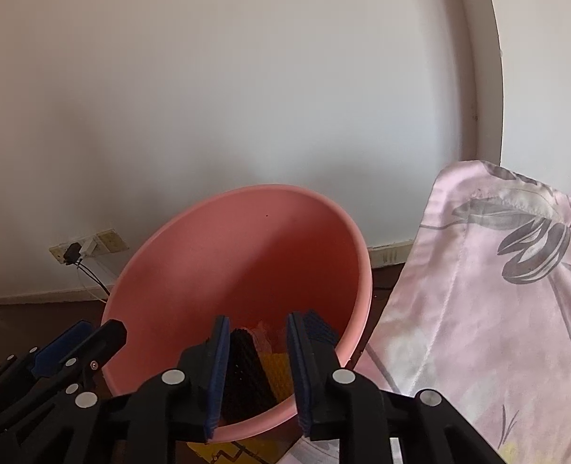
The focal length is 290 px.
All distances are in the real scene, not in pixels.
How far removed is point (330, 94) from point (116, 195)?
595 millimetres

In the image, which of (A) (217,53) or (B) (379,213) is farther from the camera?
(B) (379,213)

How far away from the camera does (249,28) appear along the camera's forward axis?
417 mm

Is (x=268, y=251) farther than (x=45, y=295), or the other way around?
(x=45, y=295)

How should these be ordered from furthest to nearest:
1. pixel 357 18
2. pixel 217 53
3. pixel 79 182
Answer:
pixel 79 182 > pixel 217 53 > pixel 357 18

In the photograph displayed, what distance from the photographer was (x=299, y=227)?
0.271m

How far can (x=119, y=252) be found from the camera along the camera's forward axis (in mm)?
846

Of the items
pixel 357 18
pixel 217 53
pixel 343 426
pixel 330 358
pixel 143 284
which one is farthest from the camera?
pixel 217 53

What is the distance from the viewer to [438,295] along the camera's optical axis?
17.4 centimetres

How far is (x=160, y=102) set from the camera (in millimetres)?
518

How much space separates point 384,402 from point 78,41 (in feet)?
2.368

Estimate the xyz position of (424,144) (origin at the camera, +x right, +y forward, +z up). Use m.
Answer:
(0.296, 0.546, 0.185)

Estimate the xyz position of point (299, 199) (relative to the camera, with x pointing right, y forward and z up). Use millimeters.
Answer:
(13, 251, 28)

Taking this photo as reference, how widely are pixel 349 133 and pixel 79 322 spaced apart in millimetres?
544

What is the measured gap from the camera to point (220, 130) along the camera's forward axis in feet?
1.849

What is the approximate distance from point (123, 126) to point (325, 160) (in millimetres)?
457

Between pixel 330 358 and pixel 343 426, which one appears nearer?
pixel 343 426

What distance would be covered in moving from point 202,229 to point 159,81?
0.390m

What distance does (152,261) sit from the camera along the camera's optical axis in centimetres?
27.0

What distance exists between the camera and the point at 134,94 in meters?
0.501

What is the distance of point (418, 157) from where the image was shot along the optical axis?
0.569m

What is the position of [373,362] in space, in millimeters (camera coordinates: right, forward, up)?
(54, 154, -76)

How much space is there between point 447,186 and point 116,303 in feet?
1.056
